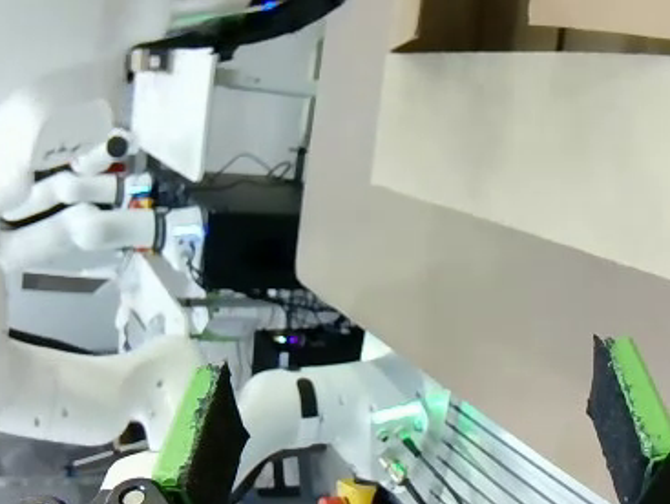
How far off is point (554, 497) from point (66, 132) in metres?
0.643

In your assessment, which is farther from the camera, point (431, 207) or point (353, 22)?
point (353, 22)

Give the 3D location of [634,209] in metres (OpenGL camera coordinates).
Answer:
(0.169, 0.023, -0.349)

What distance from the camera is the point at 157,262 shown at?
221.0 centimetres

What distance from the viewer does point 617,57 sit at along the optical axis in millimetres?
358

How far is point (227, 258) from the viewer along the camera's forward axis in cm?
190.0

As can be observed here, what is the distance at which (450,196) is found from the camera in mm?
508

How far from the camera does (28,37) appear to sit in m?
0.267

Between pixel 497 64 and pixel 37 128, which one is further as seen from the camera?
pixel 497 64

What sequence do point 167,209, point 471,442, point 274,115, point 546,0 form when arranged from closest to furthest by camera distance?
point 546,0
point 471,442
point 167,209
point 274,115

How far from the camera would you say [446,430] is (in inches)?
34.31

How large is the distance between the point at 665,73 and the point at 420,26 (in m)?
0.292

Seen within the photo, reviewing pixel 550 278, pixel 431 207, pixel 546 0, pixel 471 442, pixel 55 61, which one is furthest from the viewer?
pixel 471 442

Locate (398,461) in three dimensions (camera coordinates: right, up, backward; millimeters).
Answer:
(86, -293, -898)

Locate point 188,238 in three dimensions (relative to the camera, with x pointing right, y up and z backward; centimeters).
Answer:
(-41.0, 3.6, -183.3)

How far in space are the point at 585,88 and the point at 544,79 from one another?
0.039m

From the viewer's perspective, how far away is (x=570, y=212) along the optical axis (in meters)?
0.396

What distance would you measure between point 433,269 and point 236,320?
1.840 metres

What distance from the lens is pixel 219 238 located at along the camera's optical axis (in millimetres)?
1865

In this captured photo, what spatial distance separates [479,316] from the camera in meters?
0.638

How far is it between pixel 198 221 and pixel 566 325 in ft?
4.698

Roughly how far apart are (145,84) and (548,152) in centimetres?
210.5

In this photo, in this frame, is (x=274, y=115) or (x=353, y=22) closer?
(x=353, y=22)
